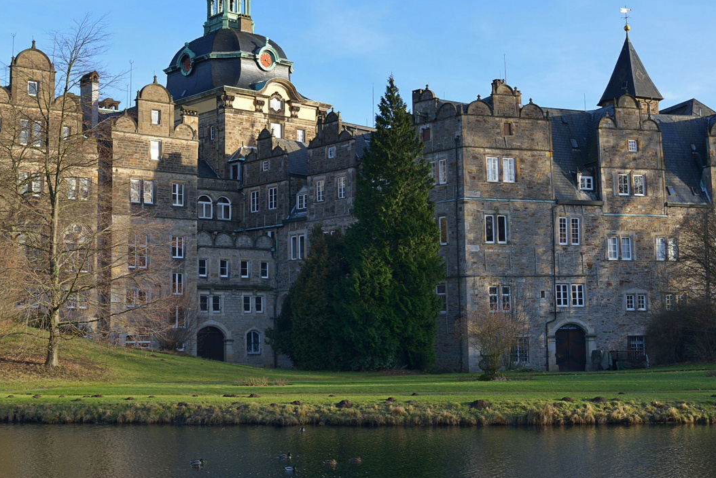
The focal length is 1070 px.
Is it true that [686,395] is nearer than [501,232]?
Yes

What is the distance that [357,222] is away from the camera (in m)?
57.3

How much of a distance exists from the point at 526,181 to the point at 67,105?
23.8 meters

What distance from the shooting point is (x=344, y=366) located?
2082 inches

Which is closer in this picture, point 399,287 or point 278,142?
point 399,287

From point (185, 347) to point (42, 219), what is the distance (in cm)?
1697

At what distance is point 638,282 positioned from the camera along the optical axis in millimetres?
57662

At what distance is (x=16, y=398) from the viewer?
30472 mm

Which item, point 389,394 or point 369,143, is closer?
point 389,394

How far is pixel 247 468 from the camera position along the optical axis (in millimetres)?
20323

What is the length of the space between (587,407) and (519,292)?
2761 centimetres

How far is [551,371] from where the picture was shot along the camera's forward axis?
53462 mm

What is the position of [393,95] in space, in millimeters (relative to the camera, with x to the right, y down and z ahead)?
(1803, -7262, 54063)

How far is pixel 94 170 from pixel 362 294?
1543 centimetres

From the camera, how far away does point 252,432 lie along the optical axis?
83.7ft

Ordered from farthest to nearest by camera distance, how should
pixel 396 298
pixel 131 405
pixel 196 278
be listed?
pixel 196 278 > pixel 396 298 > pixel 131 405

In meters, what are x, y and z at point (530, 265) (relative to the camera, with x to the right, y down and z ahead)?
(8.83, 1.35, 55.33)

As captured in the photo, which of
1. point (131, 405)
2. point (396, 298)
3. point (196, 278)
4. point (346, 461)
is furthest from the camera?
point (196, 278)

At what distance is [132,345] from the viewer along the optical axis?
5512cm

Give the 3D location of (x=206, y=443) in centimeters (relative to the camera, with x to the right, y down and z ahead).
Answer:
(-334, 451, 2359)

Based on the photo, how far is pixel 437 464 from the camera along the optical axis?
67.9 ft

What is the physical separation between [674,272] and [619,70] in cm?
2084

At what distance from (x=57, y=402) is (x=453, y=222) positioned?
29.1 meters
